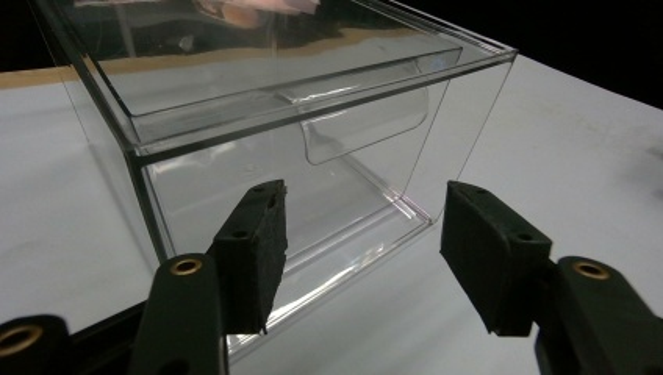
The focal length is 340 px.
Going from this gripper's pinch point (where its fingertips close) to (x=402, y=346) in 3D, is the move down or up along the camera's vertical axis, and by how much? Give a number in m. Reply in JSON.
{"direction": "down", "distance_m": 0.067}

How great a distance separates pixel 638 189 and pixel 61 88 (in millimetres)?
497

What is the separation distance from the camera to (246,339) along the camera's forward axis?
0.498 ft

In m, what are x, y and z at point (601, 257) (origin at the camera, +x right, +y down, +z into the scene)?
(0.175, 0.045, 0.218)

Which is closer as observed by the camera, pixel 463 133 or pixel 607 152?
pixel 463 133

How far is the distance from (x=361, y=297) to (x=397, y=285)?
2.2 centimetres

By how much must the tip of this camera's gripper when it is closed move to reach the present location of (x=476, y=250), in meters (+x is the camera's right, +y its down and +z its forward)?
(0.027, 0.008, -0.028)

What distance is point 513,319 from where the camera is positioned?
0.250 ft

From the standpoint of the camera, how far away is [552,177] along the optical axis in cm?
27.9

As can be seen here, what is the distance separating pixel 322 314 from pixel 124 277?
10.0 centimetres

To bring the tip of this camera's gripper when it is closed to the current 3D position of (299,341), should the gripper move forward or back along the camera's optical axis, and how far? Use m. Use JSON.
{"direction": "forward", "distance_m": 0.041}

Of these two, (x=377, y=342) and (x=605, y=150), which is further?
(x=605, y=150)

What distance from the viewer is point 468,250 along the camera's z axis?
89 millimetres

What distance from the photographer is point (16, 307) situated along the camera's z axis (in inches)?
5.89

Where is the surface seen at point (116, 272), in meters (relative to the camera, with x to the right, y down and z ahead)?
(-0.107, 0.042, 0.168)

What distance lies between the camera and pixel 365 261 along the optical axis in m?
0.19

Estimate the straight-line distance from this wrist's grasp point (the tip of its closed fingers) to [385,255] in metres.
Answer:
0.09

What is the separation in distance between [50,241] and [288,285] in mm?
126

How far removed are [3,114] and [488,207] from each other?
33.1cm

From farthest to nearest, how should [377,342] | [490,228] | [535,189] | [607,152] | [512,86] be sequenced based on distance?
[512,86], [607,152], [535,189], [377,342], [490,228]

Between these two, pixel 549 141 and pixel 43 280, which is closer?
pixel 43 280

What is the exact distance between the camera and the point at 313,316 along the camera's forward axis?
16.4 centimetres

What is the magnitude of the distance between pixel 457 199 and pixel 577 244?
0.19 meters

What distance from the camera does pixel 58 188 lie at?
0.20 metres

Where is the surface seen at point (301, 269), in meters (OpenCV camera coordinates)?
(-0.017, 0.044, 0.183)

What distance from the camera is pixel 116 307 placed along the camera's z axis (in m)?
0.15

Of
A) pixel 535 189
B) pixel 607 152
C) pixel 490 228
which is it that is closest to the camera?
pixel 490 228
